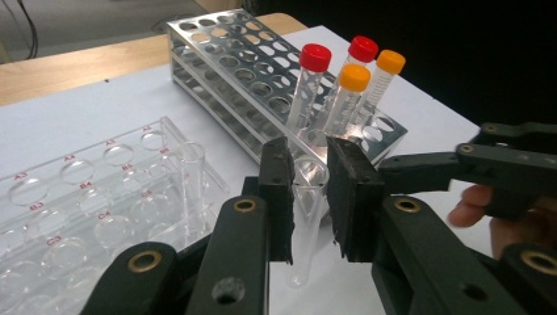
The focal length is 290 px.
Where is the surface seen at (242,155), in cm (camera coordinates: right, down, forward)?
(-3.6, -0.1, 29.4)

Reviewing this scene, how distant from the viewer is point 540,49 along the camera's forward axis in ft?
2.280

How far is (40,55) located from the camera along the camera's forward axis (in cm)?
130.7

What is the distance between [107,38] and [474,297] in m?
1.854

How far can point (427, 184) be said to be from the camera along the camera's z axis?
149 mm

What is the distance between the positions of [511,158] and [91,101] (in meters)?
0.352

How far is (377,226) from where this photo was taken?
76mm

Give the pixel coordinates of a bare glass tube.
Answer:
(305, 230)

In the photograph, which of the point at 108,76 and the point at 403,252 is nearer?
the point at 403,252

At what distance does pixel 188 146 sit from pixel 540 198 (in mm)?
185

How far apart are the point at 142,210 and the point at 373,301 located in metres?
0.186

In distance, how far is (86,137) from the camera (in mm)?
266

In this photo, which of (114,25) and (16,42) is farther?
(114,25)

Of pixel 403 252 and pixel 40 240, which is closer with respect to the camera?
pixel 403 252

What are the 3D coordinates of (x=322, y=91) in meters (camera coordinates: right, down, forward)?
(0.043, -0.062, 0.270)

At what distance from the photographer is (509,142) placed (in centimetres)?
17.6

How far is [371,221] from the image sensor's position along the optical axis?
79 mm

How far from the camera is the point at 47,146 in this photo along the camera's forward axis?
0.823 ft
